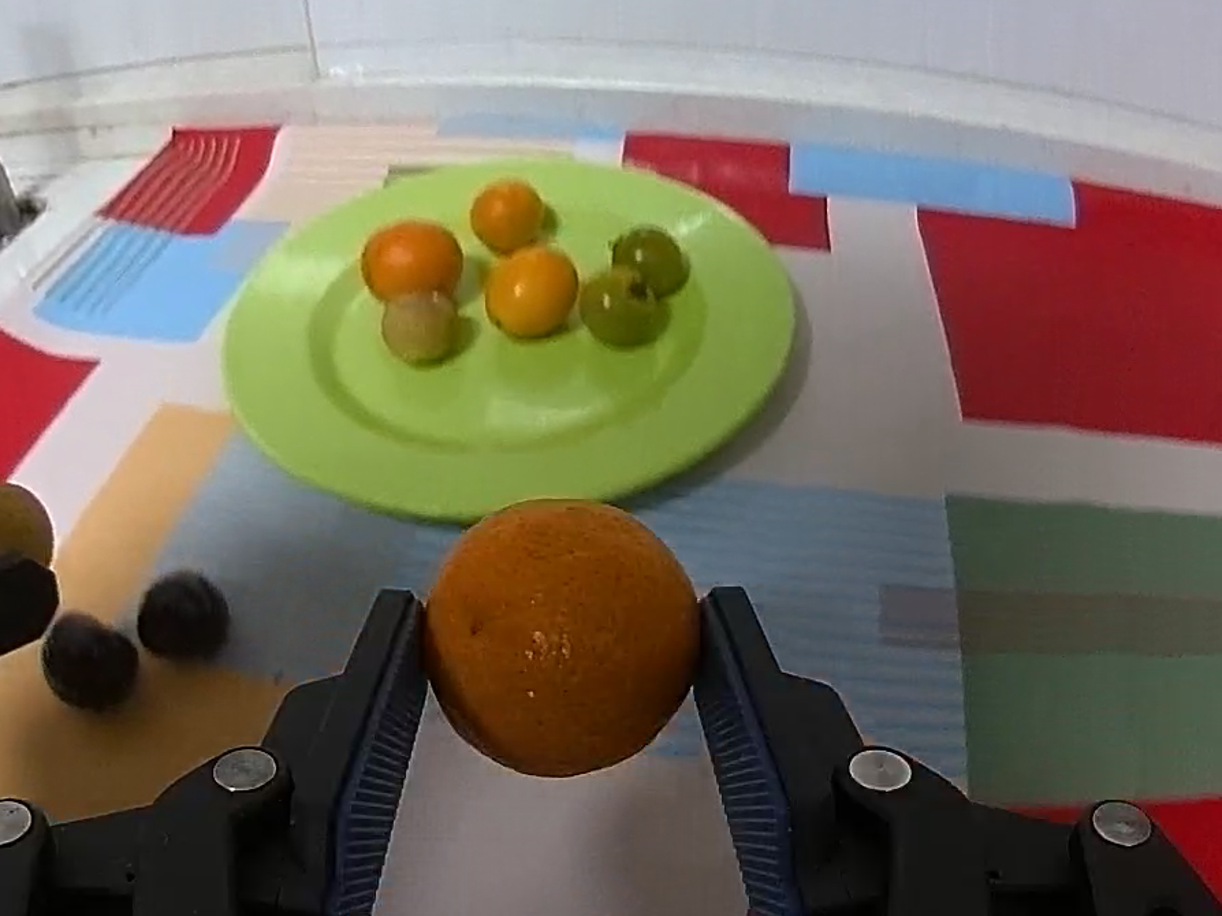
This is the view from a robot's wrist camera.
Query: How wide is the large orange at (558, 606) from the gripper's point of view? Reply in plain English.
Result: The physical width of the large orange at (558, 606) comes out to 3.6 cm.
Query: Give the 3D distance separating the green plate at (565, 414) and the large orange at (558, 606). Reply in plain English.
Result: The distance from the green plate at (565, 414) to the large orange at (558, 606) is 19.0 cm.
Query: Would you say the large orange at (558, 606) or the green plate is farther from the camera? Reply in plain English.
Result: Of the large orange at (558, 606) and the green plate, the more distant from the viewpoint is the green plate.
